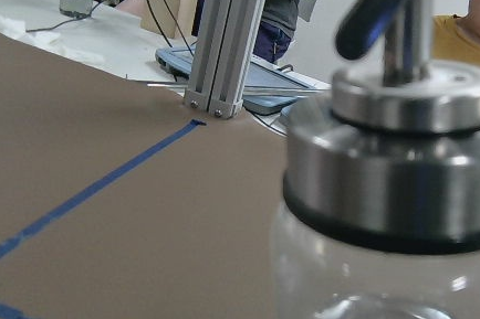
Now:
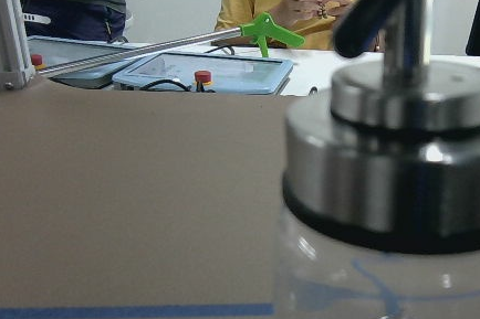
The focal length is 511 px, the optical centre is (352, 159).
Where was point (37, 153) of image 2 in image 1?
[240, 200]
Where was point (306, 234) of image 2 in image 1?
moved
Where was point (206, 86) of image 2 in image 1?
hidden
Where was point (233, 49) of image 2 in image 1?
hidden
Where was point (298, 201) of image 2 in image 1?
on the gripper
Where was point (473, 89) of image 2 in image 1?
moved
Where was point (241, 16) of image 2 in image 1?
hidden
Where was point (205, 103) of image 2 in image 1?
hidden
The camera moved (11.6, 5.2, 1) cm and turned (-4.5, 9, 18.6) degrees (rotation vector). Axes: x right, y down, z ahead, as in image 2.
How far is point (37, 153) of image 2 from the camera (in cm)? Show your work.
In image 1: (240, 200)
Lens distortion: small
Corrected for the turn = (240, 200) rotated by (4.5, -9, -18.6) degrees = (168, 210)
Shift in x = 168 - 37 = 131 px
Pixels from centre = 168 - 352 = -184 px
Depth = (focal length * move right - pixels from centre * move ahead) / shift = (511 * 11.6 - (-184) * 1) / 131 = (5927.6 - (-184)) / 131 = 6111.6 / 131 = 46.7 cm
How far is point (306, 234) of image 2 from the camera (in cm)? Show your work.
In image 1: it moved, so can't triangulate
Depth by eye ≈ 19.6 cm
